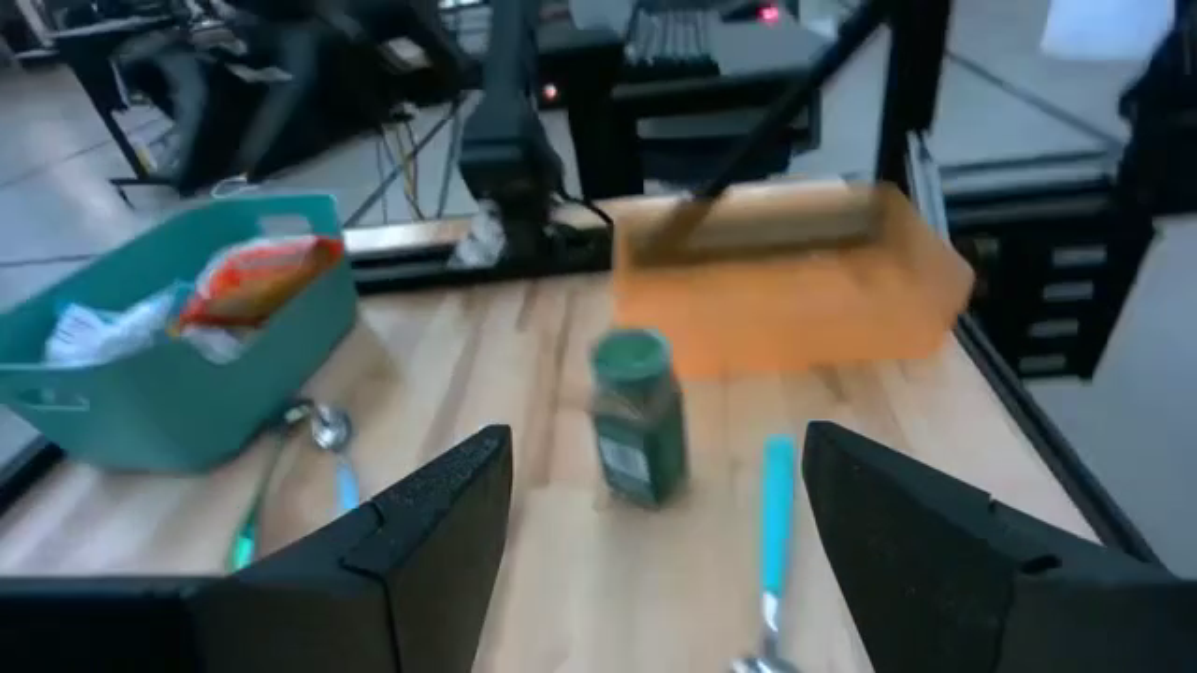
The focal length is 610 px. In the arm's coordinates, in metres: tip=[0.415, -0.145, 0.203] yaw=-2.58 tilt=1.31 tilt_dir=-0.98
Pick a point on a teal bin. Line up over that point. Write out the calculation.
Teal bin: at (156, 412)
Where the gripper would land: below the image
Offset right in the image ≈ -0.337 m
Offset up in the image ≈ 0.229 m
Image right, in the arm's axes = (cos(yaw), sin(yaw)) = (cos(-2.58), sin(-2.58)) = (-0.846, -0.533)
Image up, in the arm's axes = (-sin(yaw), cos(yaw)) = (0.533, -0.846)
Move = offset right × image right + offset up × image up = -0.337 × (-0.846, -0.533) + 0.229 × (0.533, -0.846) = (0.407, -0.014) m
Goal = tip + move = (0.415, -0.145) + (0.407, -0.014) = (0.822, -0.159) m
Distance to move = √(0.407² + (-0.014)²) = 0.407 m
Lined up to begin with (within 0.02 m)? 0.407 ≥ 0.02, so no
